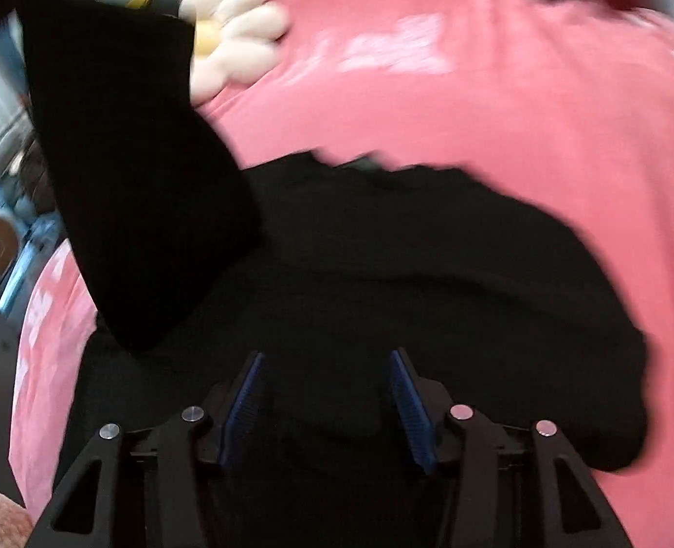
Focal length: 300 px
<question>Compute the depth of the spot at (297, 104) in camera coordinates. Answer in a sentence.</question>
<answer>The distance from the camera to the spot at (297, 104) is 39.5 centimeters.</answer>
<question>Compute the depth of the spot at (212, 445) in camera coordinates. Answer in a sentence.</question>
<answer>The distance from the camera to the spot at (212, 445) is 6.2 centimeters.</answer>
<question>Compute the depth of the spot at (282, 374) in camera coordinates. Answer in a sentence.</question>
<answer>The distance from the camera to the spot at (282, 374) is 14.5 centimeters.</answer>
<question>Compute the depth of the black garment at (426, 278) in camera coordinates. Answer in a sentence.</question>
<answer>The distance from the camera to the black garment at (426, 278) is 16.3 centimeters.</answer>
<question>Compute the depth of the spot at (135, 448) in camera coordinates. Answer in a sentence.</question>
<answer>The distance from the camera to the spot at (135, 448) is 5.6 centimeters.</answer>
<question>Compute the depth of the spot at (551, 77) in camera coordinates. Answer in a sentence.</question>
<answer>The distance from the camera to the spot at (551, 77) is 31.0 centimeters.</answer>
